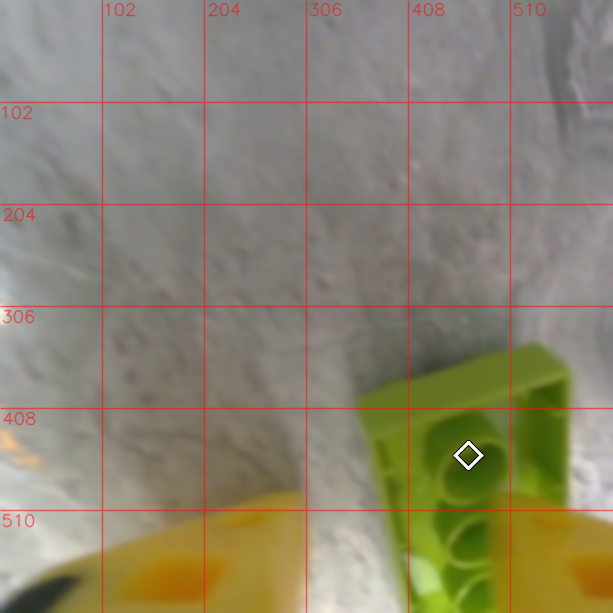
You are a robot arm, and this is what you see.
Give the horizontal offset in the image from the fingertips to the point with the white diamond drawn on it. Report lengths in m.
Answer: right: 0.012 m
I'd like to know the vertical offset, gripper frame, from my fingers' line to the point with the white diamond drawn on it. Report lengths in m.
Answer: up: 0.012 m
